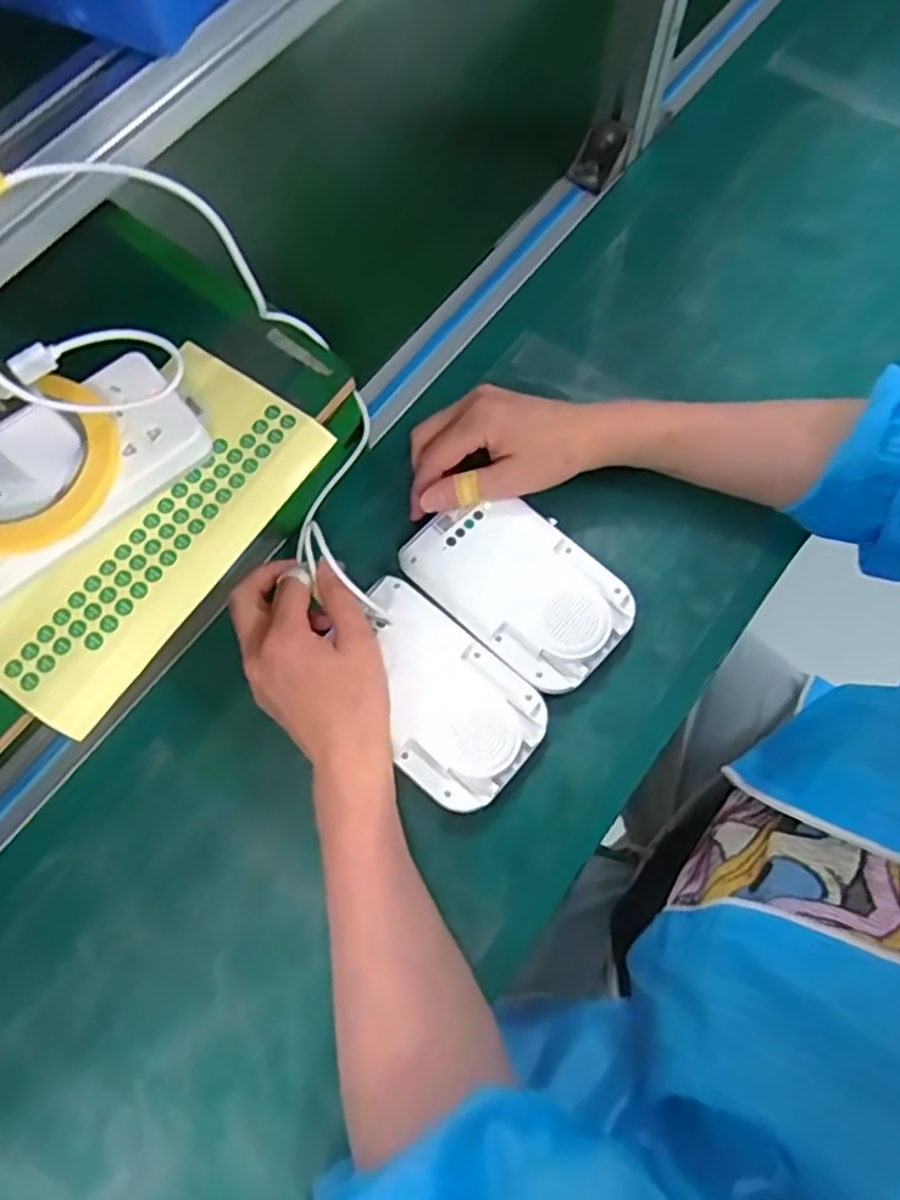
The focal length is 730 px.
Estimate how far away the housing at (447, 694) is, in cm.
47.3
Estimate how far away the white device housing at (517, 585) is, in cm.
49.5
